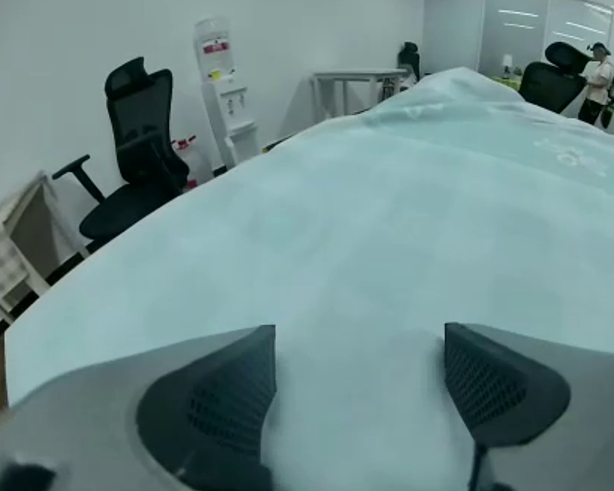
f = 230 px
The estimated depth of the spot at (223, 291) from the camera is 6.3 in.
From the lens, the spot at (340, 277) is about 6.0 in away.
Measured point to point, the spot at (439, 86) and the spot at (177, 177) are 50.5 in apart.
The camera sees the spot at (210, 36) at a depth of 50.1 in.
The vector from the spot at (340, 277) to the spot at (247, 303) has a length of 2.5 in.
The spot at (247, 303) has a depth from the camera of 5.9 in.
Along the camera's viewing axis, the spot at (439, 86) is 15.5 in out.
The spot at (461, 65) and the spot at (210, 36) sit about 161.8 in from each other.
